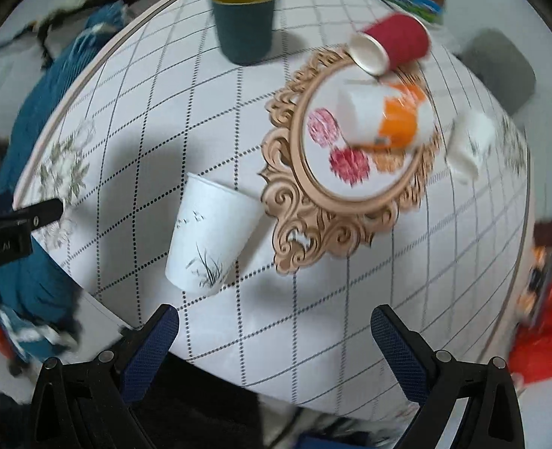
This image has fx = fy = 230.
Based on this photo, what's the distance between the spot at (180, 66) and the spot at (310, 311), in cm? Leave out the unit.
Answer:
32.9
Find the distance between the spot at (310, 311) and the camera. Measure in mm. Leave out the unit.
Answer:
226
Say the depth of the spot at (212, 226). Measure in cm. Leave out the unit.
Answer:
17.4
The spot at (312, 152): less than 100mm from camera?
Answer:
no
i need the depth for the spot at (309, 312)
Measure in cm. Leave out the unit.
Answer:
22.6
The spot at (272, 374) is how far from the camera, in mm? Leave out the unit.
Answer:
220
